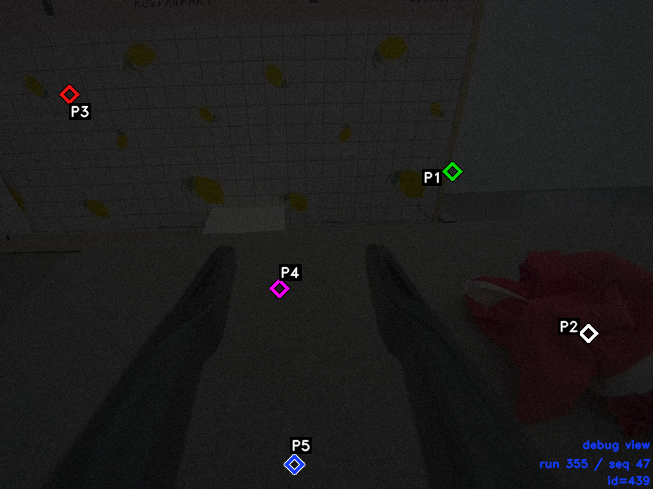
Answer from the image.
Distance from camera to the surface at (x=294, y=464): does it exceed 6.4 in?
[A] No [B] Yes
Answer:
B
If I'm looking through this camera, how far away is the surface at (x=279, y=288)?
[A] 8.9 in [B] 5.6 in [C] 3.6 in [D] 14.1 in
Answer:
D
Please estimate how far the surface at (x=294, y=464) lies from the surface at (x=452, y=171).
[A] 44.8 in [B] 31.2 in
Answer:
A
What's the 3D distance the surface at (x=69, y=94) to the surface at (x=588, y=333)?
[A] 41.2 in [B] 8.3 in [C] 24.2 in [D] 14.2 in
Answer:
A
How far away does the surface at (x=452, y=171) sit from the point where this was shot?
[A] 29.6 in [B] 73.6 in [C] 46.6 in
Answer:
C
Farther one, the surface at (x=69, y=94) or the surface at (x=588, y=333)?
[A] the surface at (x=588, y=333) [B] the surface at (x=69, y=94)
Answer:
B
